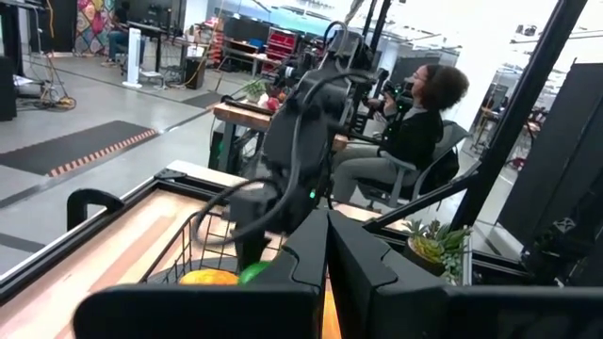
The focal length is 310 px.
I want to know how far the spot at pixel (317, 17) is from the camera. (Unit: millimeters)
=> 4838 mm from the camera.
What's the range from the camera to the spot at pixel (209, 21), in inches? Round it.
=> Roughly 203 in from the viewpoint.
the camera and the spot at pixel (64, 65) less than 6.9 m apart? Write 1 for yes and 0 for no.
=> 1
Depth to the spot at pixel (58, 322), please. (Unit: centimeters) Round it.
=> Depth: 38 cm.
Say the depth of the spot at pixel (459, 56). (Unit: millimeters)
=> Looks like 4510 mm.
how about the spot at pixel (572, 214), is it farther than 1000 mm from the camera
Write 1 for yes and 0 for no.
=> 0
